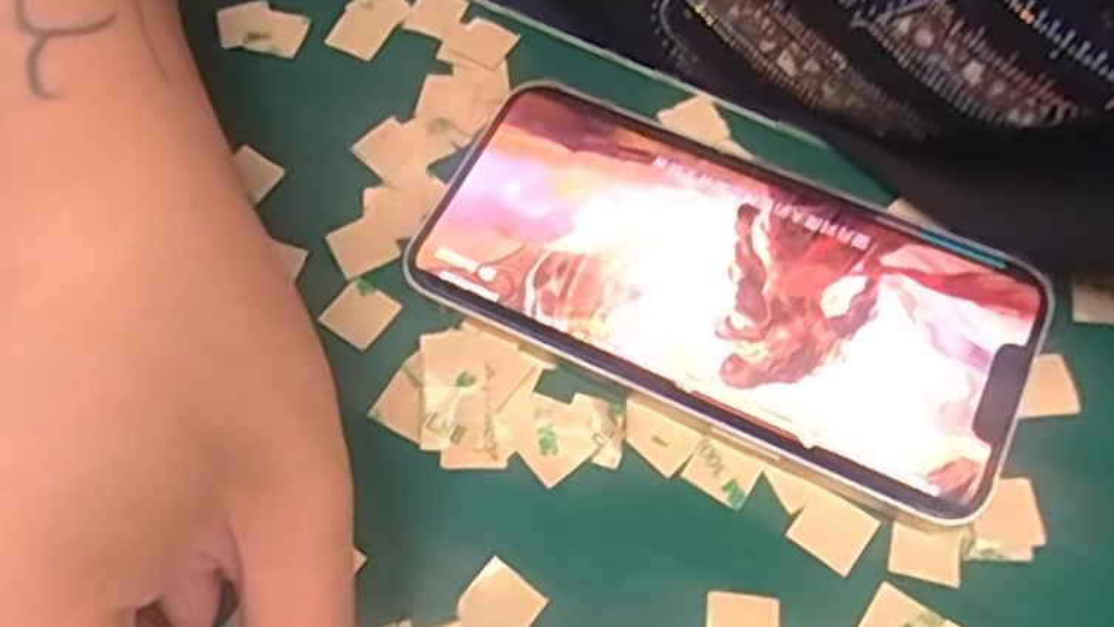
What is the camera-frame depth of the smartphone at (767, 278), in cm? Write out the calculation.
Edge pixels: (445, 191), (1019, 410)
Physical span across the line of sight ≈ 15.0 cm
Span in pixels = sqrt((1019 - 445)^2 + (410 - 191)^2) = 614 px
Focal length ≈ 1010 px
Depth = focal length * physical span / span in pixels = 1010 * 15.0 / 614 = 24.7 cm
